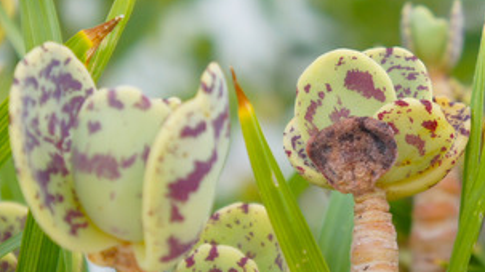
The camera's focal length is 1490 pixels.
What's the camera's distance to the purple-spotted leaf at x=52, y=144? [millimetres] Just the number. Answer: 320
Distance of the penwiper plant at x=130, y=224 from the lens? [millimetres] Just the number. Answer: 317
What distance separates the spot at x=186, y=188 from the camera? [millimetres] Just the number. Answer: 310
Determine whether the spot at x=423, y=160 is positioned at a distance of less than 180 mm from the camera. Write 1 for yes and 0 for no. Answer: 0
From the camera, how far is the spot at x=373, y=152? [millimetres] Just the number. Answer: 375
